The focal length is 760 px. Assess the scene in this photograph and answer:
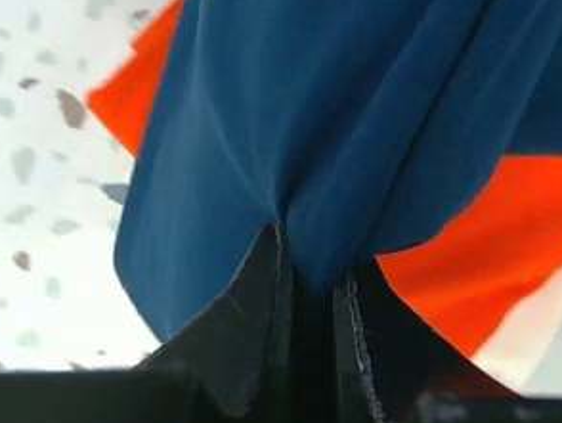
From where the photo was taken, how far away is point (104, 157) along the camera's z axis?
42.1 centimetres

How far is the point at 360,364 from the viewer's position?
0.082 meters

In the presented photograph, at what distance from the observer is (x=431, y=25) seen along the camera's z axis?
0.117m

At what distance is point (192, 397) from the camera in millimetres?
40

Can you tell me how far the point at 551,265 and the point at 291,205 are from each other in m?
0.258

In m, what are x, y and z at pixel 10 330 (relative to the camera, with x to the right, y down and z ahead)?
(-0.155, 0.068, 0.447)

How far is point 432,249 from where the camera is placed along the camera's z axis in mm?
343

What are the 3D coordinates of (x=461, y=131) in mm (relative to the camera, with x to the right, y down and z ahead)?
(29, -13, 120)

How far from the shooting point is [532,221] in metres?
0.342

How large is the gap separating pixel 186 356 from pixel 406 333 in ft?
0.087

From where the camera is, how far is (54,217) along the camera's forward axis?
43.0cm

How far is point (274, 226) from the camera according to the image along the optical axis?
137mm

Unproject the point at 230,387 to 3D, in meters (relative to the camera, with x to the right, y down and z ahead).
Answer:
(-0.005, 0.017, 0.076)

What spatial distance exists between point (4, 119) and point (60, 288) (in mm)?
100

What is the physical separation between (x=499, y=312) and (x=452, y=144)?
0.862 feet

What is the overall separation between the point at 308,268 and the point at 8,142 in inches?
13.51

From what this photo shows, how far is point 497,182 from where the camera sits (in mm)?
336
